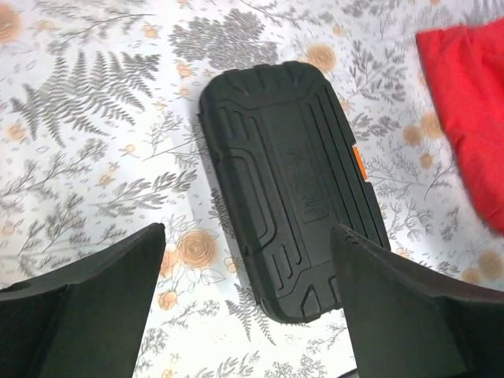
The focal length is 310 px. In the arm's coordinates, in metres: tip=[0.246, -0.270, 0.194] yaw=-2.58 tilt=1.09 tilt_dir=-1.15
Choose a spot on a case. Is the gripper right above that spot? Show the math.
Case: at (280, 141)
Where the gripper would land: (205, 243)
Gap right in the picture ~ 0.060 m
Gap up in the picture ~ 0.093 m
Picture right, in the arm's axes = (cos(yaw), sin(yaw)) = (cos(-2.58), sin(-2.58)) = (-0.846, -0.533)
Picture up, in the arm's axes = (-sin(yaw), cos(yaw)) = (0.533, -0.846)
Move = gap right * picture right + gap up * picture up = 0.060 * (-0.846, -0.533) + 0.093 * (0.533, -0.846) = (-0.001, -0.111) m
New position = tip + move = (0.246, -0.270) + (-0.001, -0.111) = (0.245, -0.381) m
Distance to move = sqrt((-0.001)**2 + (-0.111)**2) = 0.111 m
Lined up (within 0.02 m)? 0.111 >= 0.02, so no
